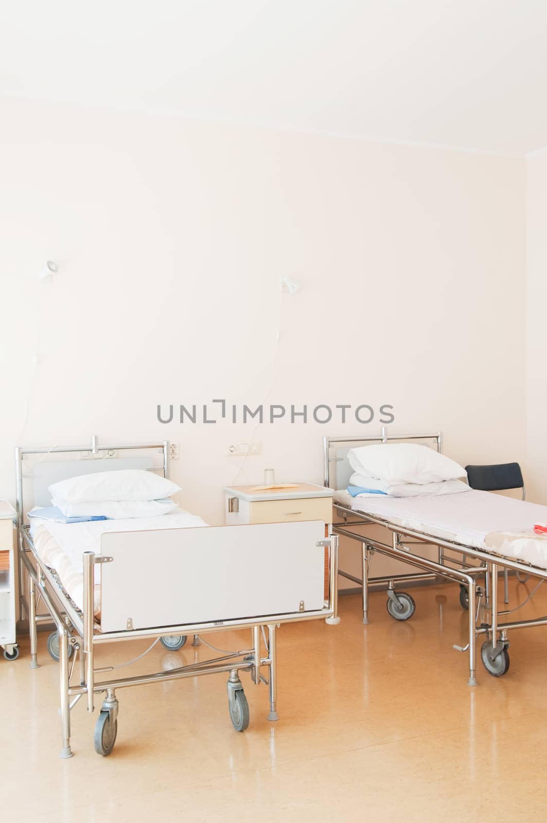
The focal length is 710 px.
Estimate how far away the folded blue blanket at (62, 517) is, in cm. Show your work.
Edges: (31, 510), (105, 519)
True size ≈ 38.7 cm
Size in pixels = √((105 − 31)² + (519 − 510)²) = 75 px
Distance = focal length × true size / size in pixels = 710 × 38.7 / 75 = 366.4 cm
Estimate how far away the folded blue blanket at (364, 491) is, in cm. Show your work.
Edges: (347, 488), (386, 494)
True size ≈ 24.4 cm
Size in pixels = √((386 − 347)² + (494 − 488)²) = 39 px
Distance = focal length × true size / size in pixels = 710 × 24.4 / 39 = 444.2 cm
